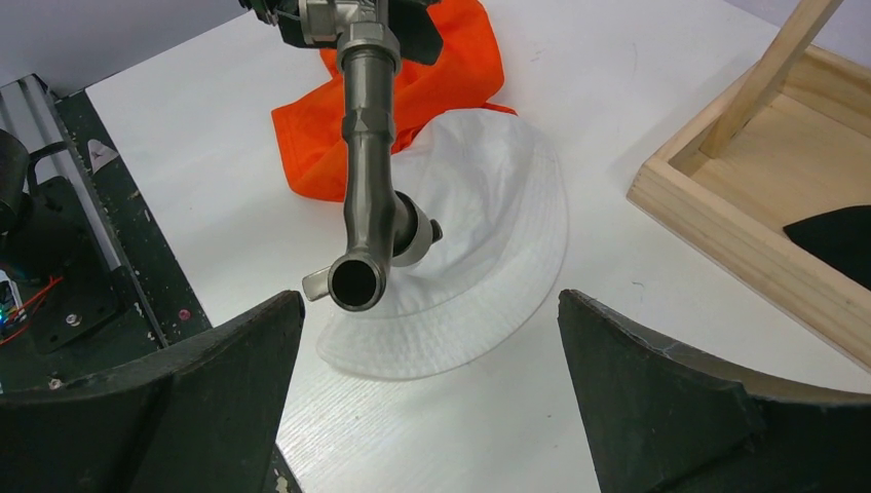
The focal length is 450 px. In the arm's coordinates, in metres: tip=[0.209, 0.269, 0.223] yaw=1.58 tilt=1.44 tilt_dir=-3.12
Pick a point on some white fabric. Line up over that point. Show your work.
White fabric: at (476, 169)
Going straight down, the gripper lands at: (447, 419)
Offset right in the picture ≈ 0.027 m
Offset up in the picture ≈ 0.177 m
Picture right, in the arm's axes = (cos(yaw), sin(yaw)) = (cos(1.58), sin(1.58)) = (-0.009, 1.000)
Picture up, in the arm's axes = (-sin(yaw), cos(yaw)) = (-1.000, -0.009)
Move = offset right · picture right + offset up · picture up = 0.027 · (-0.009, 1.000) + 0.177 · (-1.000, -0.009) = (-0.177, 0.025) m
Target = tip + move = (0.209, 0.269) + (-0.177, 0.025) = (0.032, 0.294) m
Length of the move = √((-0.177)² + 0.025²) = 0.179 m
Lined up before the move (within 0.02 m)? 0.179 ≥ 0.02, so no
